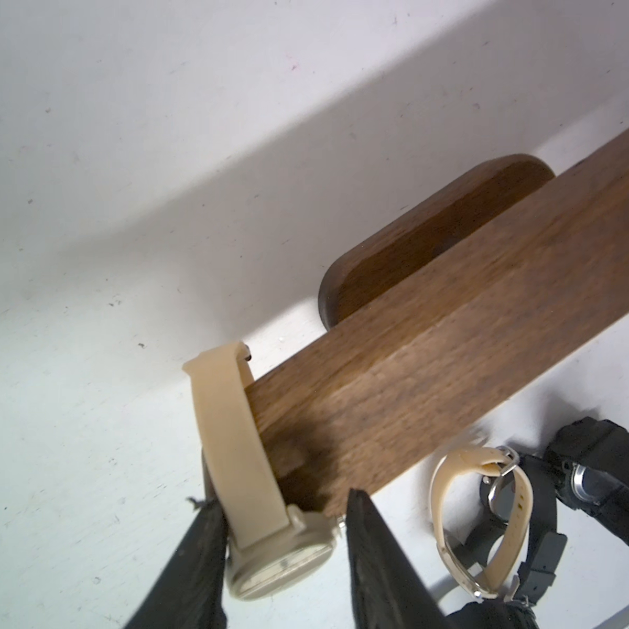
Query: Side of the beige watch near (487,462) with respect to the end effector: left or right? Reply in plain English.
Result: For the beige watch near (487,462), it's right.
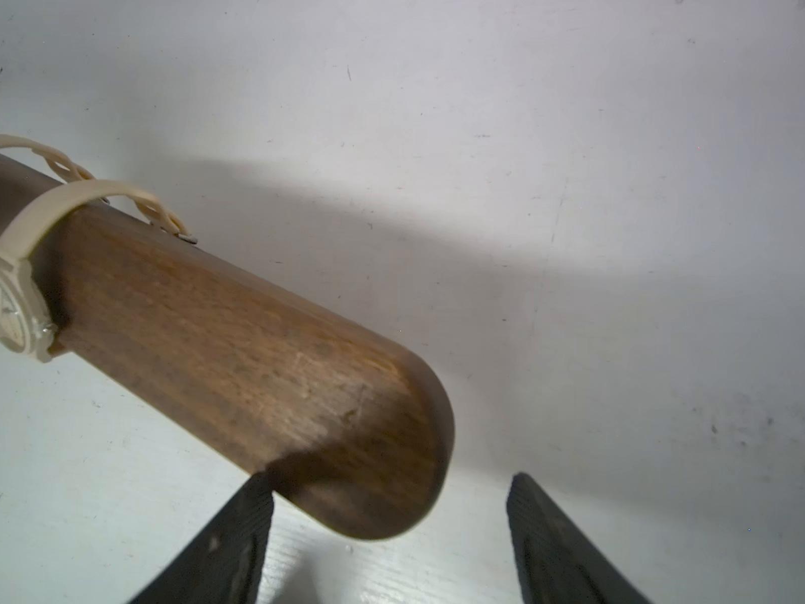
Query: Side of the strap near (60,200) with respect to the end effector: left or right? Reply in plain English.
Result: For the strap near (60,200), it's left.
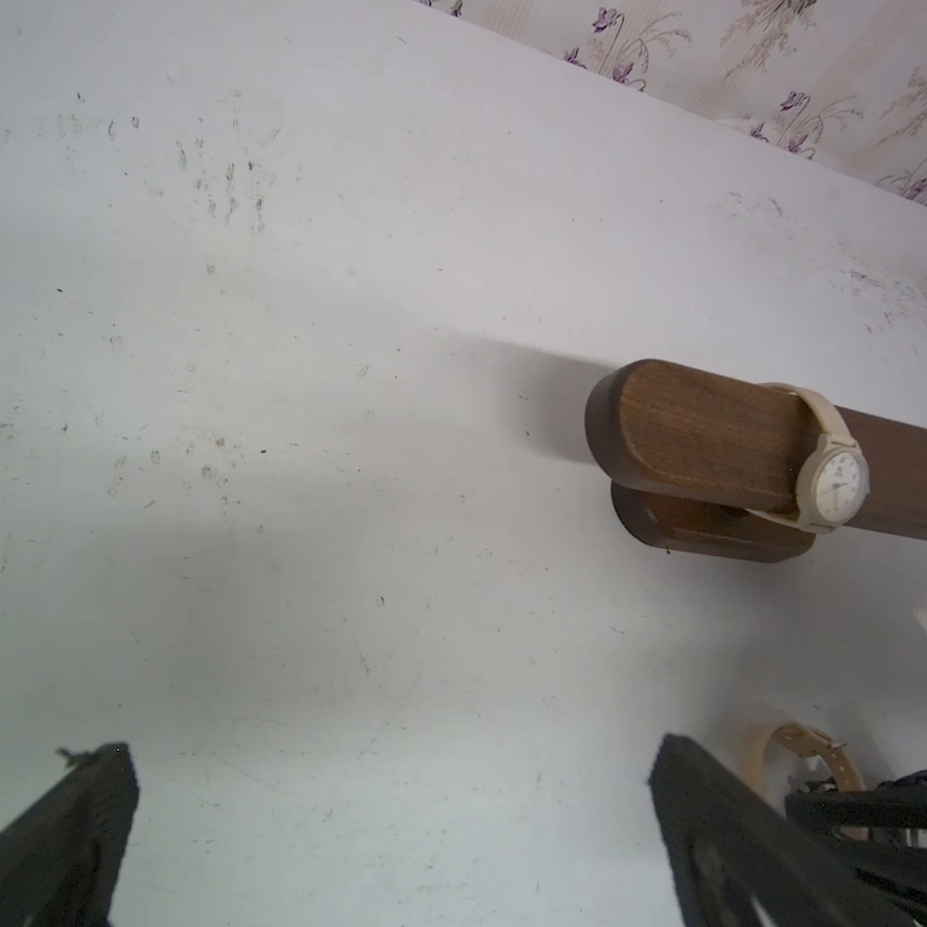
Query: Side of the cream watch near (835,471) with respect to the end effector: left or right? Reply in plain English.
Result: For the cream watch near (835,471), it's right.
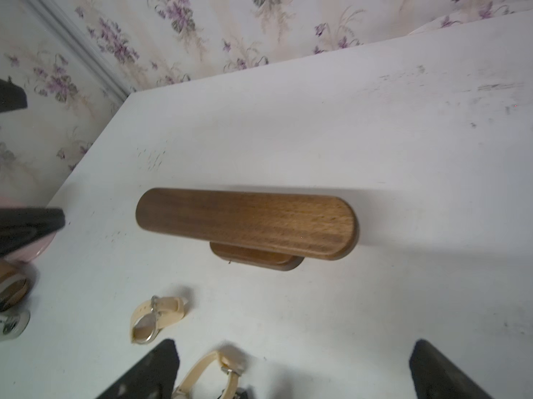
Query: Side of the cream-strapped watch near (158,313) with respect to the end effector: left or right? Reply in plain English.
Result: For the cream-strapped watch near (158,313), it's left.
